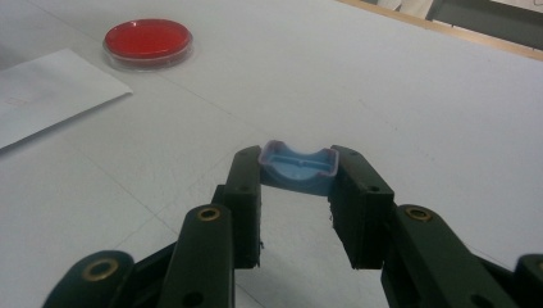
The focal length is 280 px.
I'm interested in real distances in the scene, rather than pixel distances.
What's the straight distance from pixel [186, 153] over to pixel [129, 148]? 3.8 centimetres
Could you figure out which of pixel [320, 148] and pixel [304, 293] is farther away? The more distant is pixel [320, 148].
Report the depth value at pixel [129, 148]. Maybe 18.4 centimetres.
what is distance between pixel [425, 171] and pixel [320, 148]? Around 7.2 centimetres.
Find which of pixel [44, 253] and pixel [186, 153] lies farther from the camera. It's pixel [186, 153].
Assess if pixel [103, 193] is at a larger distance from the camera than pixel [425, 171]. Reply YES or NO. NO
